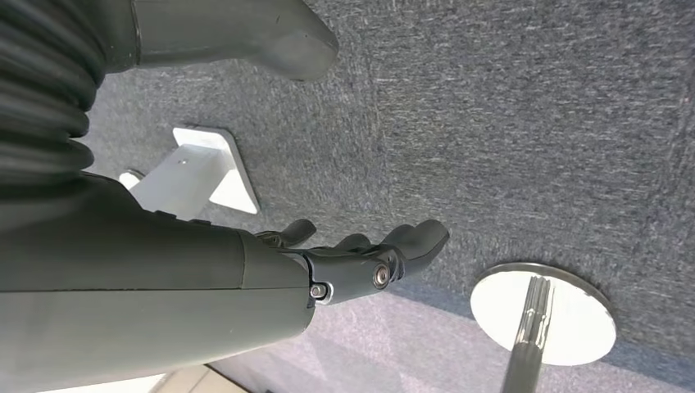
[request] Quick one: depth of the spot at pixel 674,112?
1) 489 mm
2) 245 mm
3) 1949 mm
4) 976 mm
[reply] 1) 489 mm
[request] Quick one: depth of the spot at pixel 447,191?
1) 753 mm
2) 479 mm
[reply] 1) 753 mm
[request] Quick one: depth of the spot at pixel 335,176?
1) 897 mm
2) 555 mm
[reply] 1) 897 mm
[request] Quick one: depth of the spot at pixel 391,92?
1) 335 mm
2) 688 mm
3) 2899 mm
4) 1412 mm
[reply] 2) 688 mm
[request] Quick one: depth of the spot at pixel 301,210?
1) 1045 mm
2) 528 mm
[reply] 1) 1045 mm
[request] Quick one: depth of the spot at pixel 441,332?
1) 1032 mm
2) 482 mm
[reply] 1) 1032 mm
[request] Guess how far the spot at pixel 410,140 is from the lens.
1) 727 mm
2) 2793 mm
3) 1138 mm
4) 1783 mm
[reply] 1) 727 mm
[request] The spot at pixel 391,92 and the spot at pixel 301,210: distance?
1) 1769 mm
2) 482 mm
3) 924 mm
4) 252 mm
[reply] 2) 482 mm
